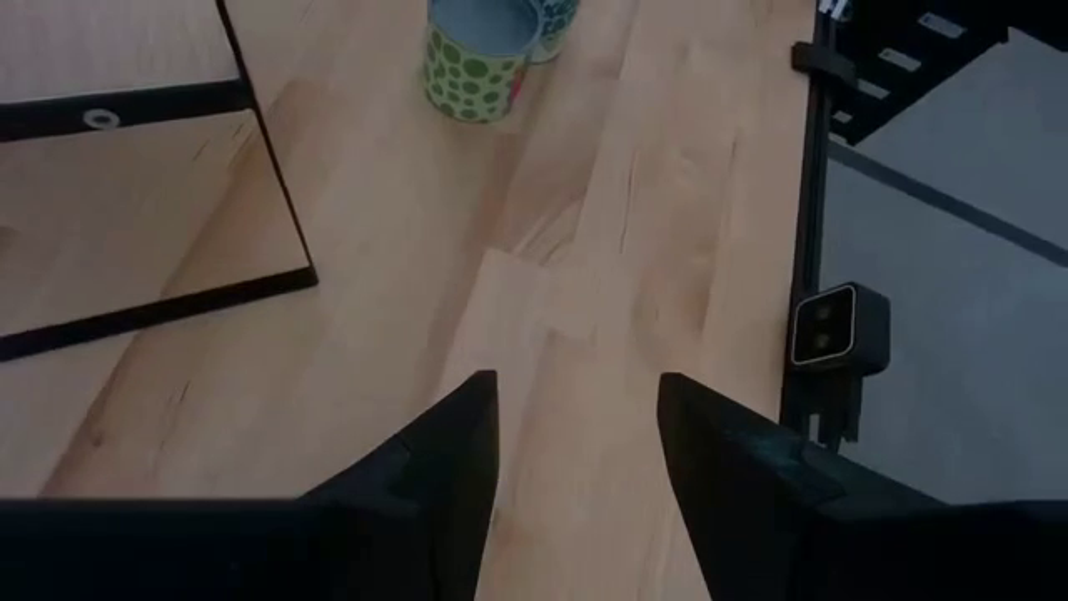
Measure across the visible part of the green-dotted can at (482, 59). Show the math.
Real size: about 5.6 cm
Endpoints: (426, 53), (528, 64)
Size in pixels = sqrt((528 - 426)^2 + (64 - 53)^2) = 103 px
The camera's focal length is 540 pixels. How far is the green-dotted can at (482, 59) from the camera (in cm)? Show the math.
Depth = focal length * real size / size in pixels = 540 * 5.6 / 103 = 29.4 cm
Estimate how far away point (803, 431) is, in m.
0.32
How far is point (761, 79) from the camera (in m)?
0.41
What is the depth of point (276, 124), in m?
0.30
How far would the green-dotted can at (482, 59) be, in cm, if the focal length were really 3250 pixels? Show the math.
Depth = focal length * real size / size in pixels = 3250 * 5.6 / 103 = 176.7 cm
